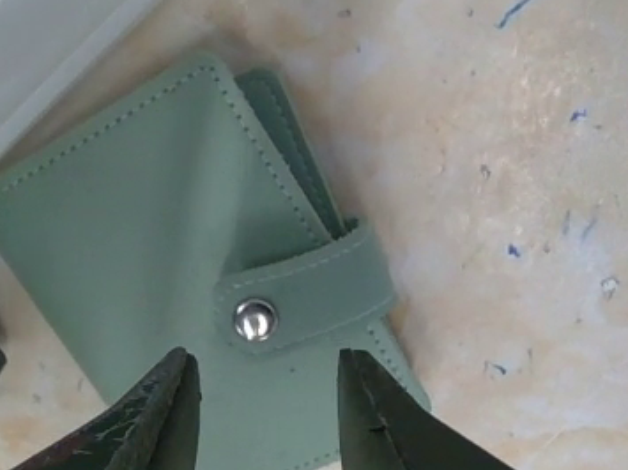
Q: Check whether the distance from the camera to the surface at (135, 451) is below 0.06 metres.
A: no
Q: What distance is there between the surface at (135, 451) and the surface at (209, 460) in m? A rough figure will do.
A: The vector from the surface at (135, 451) to the surface at (209, 460) has a length of 0.11 metres.
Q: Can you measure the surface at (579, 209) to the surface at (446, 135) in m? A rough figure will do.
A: The distance from the surface at (579, 209) to the surface at (446, 135) is 0.04 metres.
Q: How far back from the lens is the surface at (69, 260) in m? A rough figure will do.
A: The surface at (69, 260) lies at roughly 0.18 metres from the camera.
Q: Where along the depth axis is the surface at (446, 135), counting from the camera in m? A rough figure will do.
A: In camera coordinates, the surface at (446, 135) has a depth of 0.18 metres.
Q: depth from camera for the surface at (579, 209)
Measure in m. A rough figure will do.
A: The camera is separated from the surface at (579, 209) by 0.18 metres.
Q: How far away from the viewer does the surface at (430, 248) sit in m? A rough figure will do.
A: By my estimate, the surface at (430, 248) is 0.19 metres from the camera.
